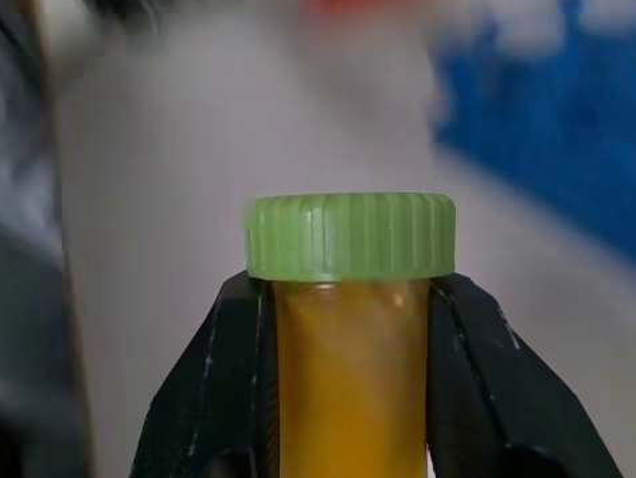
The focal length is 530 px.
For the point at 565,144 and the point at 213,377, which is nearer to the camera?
the point at 213,377

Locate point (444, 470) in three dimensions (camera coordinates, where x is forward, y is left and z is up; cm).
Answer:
(7.7, -1.8, -3.4)

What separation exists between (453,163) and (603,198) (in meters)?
0.064

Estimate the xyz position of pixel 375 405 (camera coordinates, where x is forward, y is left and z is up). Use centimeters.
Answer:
(8.1, -0.9, -2.5)

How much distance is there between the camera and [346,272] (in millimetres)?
75

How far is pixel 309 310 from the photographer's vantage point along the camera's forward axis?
0.260 feet

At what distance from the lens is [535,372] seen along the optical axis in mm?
66

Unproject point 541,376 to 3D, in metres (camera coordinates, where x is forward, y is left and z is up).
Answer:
(0.065, -0.027, -0.017)

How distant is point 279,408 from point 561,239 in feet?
0.561

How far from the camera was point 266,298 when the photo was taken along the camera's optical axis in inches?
3.18

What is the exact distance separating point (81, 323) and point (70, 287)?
26 mm

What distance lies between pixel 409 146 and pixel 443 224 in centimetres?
18.5

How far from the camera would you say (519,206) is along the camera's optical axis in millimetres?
228

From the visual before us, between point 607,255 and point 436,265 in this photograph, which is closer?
point 436,265

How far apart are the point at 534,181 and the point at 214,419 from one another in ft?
0.638

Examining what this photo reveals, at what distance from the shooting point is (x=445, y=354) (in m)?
0.077

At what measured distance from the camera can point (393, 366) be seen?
0.264ft

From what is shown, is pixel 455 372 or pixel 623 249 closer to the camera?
pixel 455 372

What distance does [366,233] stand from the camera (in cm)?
7.5

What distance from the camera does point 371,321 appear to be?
78 millimetres

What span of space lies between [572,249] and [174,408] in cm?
19.1
